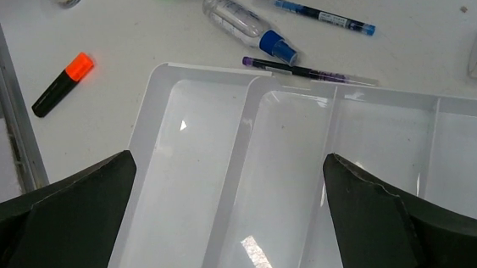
Prompt: A vertical line sweeps across the photo from left to right. Which does it reach last, the small blue-capped bottle located at (224, 13) or the purple pen located at (316, 76)?
Response: the purple pen

Prompt: Which half of the photo, right or left, would you crop off to keep the purple pen located at (316, 76)?
Response: left

